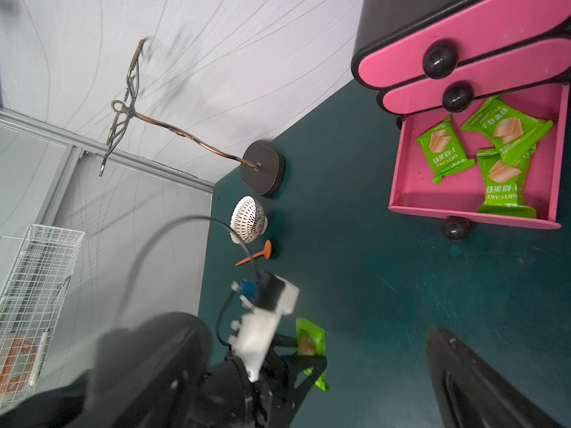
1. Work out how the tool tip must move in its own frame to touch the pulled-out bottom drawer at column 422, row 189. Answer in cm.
Move 16.6 cm right, 4.6 cm down and 26.7 cm forward.
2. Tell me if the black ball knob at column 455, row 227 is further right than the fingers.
Yep.
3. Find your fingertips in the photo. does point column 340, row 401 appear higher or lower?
Point column 340, row 401 is lower in the photo.
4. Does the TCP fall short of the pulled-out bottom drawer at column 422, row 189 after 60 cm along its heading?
Nope.
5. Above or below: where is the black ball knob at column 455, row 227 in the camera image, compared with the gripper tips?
The black ball knob at column 455, row 227 appears above the gripper tips in the camera image.
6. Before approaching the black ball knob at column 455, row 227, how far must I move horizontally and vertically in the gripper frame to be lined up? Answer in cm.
The alignment correction needed for the black ball knob at column 455, row 227 in the gripper's frame is 17.7 cm right and 6.0 cm down.
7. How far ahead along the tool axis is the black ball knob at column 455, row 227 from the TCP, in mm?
189 mm in the pointing direction.
